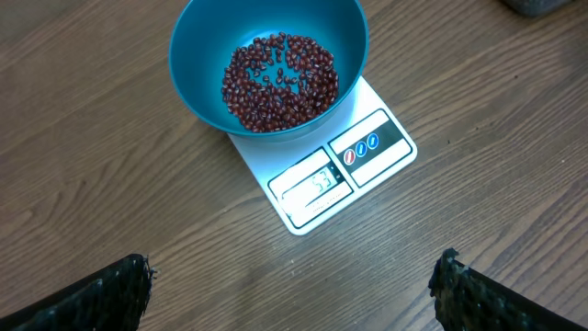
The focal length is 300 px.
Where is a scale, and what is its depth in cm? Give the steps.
Location: (315, 170)
Edge pixels: (261, 188), (388, 108)
Size in the image = sqrt((388 - 261)**2 + (188 - 108)**2) = 150 px
True size ~ 15.3 cm
Distance from the camera = focal length * true size / size in the image = 300 * 15.3 / 150 = 30.6 cm
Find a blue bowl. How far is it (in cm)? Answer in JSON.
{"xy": [219, 24], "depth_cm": 29.0}
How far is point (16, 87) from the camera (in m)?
0.391
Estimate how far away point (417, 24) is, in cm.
35.3
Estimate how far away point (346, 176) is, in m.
0.296
